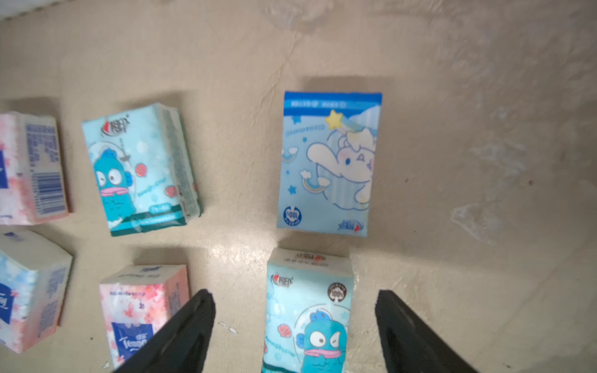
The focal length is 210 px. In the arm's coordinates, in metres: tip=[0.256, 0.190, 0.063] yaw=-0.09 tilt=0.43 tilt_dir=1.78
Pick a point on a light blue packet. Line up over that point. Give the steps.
Light blue packet: pixel (328, 161)
Spot straight below the gripper: (302, 273)
Offset right in the image ≈ 0.014 m
Offset up in the image ≈ 0.060 m
Image right, in the arm's axes = (cos(yaw), sin(yaw)) = (cos(-0.09), sin(-0.09)) = (0.996, -0.090)
Image up, in the arm's axes = (-sin(yaw), cos(yaw)) = (0.090, 0.996)
Move = offset right * image right + offset up * image up = 0.014 * (0.996, -0.090) + 0.060 * (0.090, 0.996) = (0.019, 0.059) m
Goal = tip + move = (0.256, 0.190) + (0.019, 0.059) = (0.275, 0.249) m
Distance to move = sqrt(0.019^2 + 0.059^2) = 0.062 m
Lined up before moving (within 0.02 m)? 0.062 >= 0.02, so no
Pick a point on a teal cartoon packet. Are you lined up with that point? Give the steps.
Teal cartoon packet: pixel (308, 310)
Spot straight below the gripper: (302, 273)
Offset right in the image ≈ 0.004 m
Offset up in the image ≈ -0.021 m
Image right, in the arm's axes = (cos(yaw), sin(yaw)) = (cos(-0.09), sin(-0.09)) = (0.996, -0.090)
Image up, in the arm's axes = (-sin(yaw), cos(yaw)) = (0.090, 0.996)
Move = offset right * image right + offset up * image up = 0.004 * (0.996, -0.090) + (-0.021) * (0.090, 0.996) = (0.002, -0.021) m
Goal = tip + move = (0.256, 0.190) + (0.002, -0.021) = (0.258, 0.169) m
Distance to move = sqrt(0.002^2 + (-0.021)^2) = 0.021 m
Lined up (within 0.02 m)? 0.021 >= 0.02, so no
